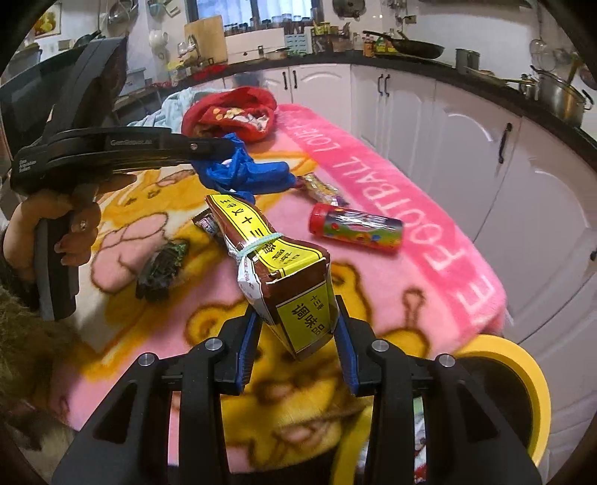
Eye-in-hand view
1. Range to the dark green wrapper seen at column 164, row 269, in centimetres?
20.2 cm from the camera.
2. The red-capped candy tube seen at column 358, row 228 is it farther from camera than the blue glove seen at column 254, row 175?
yep
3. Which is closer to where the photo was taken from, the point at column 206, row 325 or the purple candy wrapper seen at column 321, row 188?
The point at column 206, row 325, I think.
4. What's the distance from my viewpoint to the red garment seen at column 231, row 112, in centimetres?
Around 36.6 cm.
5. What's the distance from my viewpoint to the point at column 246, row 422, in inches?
Roughly 4.7 in from the viewpoint.
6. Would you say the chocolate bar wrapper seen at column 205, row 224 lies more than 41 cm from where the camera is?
nope
